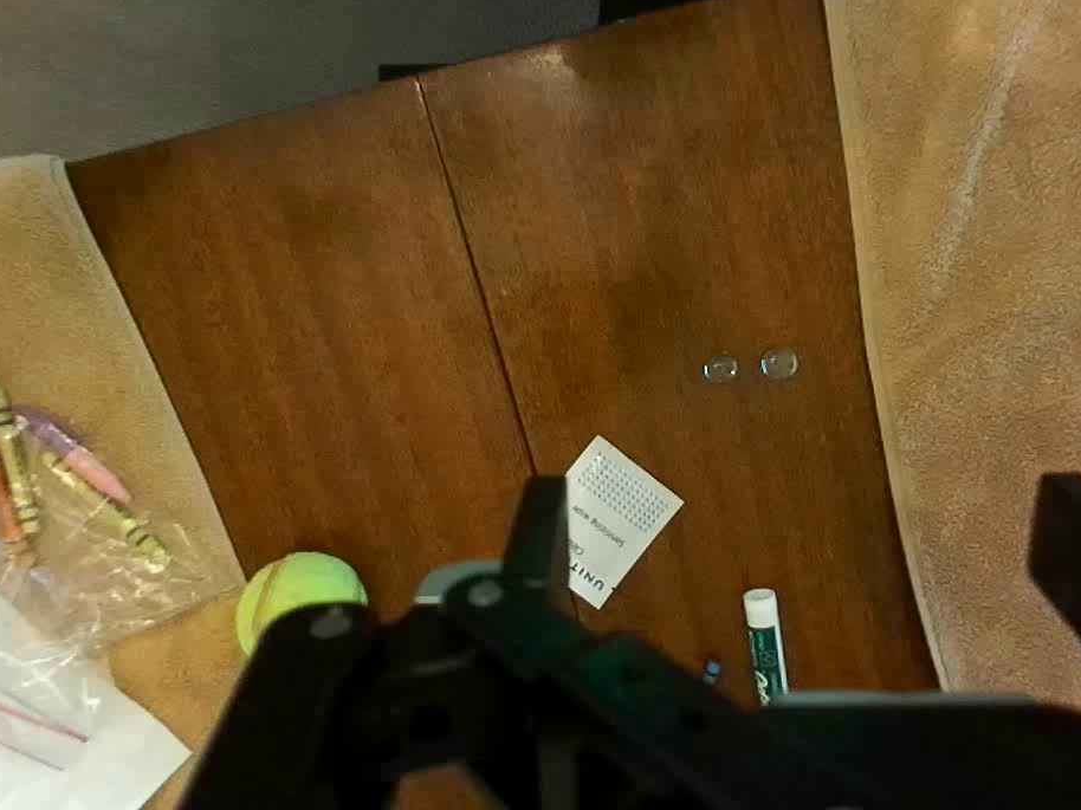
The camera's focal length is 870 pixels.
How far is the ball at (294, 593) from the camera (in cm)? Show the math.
True span ≈ 6.3 cm
Endpoints: (237, 618), (352, 569)
Span in the image = √((352 − 237)² + (618 − 569)²) = 125 px
Distance from the camera = focal length × true span / span in the image = 870 × 6.3 / 125 = 43.8 cm
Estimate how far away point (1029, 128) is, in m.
0.48
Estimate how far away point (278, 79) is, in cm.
116.7
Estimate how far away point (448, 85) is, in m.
0.46
